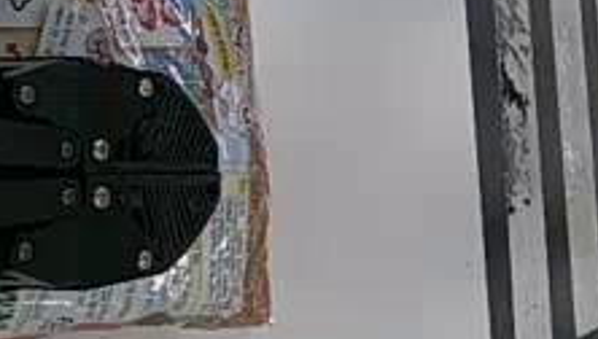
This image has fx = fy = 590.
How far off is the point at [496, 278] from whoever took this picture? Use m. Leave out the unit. 2.16
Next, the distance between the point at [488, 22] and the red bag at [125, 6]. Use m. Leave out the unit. 2.35
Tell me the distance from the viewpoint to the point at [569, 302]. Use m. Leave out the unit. 2.70
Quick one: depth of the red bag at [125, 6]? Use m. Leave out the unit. 0.22
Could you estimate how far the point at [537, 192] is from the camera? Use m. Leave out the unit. 2.56
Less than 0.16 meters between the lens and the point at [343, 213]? no
